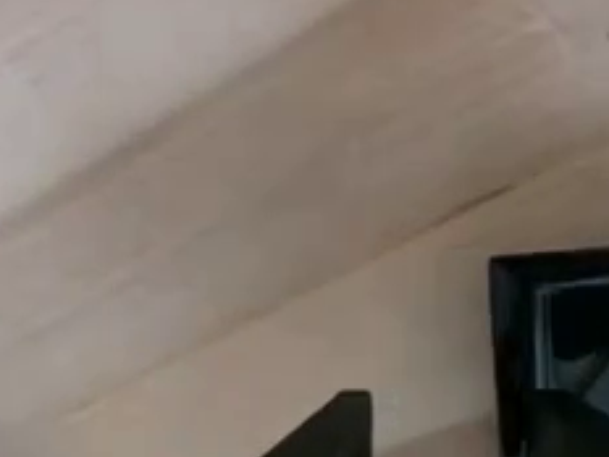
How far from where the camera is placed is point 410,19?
0.350ft

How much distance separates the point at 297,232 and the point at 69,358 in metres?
0.038

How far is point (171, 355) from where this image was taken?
0.399 ft

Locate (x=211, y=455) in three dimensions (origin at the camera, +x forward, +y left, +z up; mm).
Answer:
(125, 14, -34)

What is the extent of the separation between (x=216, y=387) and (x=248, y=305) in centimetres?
1.4

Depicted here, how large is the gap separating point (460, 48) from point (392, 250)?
28 millimetres

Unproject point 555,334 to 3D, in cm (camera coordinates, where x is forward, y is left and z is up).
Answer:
(10.8, -3.3, -1.4)

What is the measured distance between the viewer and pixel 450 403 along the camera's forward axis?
12.0 cm

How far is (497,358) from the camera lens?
0.113m

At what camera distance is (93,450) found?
0.126 metres

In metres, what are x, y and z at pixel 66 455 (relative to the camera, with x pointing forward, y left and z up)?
(0.127, 0.035, -0.034)

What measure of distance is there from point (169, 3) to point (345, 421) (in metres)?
0.055

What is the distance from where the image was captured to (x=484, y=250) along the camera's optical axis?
114 mm

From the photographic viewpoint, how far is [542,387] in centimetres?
11.0

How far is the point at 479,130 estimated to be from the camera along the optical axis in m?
0.110

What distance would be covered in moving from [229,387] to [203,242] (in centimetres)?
2.2

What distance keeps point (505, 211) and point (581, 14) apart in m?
0.026

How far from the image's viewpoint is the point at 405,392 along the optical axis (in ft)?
0.395
